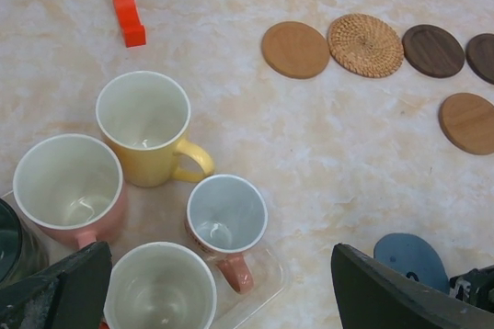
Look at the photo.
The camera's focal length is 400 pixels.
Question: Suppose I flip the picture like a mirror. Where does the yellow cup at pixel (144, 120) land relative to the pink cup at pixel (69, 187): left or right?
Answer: Left

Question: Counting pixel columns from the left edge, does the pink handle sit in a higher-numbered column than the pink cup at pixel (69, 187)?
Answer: Yes

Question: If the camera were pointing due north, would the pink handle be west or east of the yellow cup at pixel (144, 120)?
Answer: East

